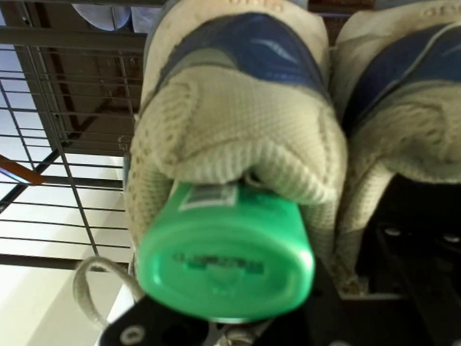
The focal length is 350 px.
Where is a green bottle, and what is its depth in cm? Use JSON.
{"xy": [225, 257], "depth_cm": 7.9}
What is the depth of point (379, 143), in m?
0.101
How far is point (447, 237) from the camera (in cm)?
12.1
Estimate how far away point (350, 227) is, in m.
0.115
